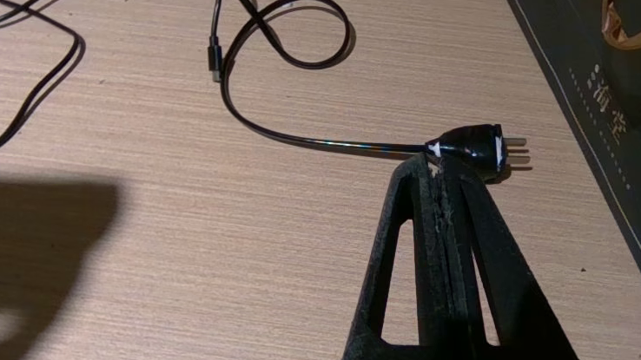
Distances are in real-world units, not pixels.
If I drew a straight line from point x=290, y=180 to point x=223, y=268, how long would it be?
Approx. 0.064m
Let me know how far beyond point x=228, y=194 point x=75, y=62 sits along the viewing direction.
Approx. 0.062m
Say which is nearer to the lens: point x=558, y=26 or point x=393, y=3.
Point x=558, y=26
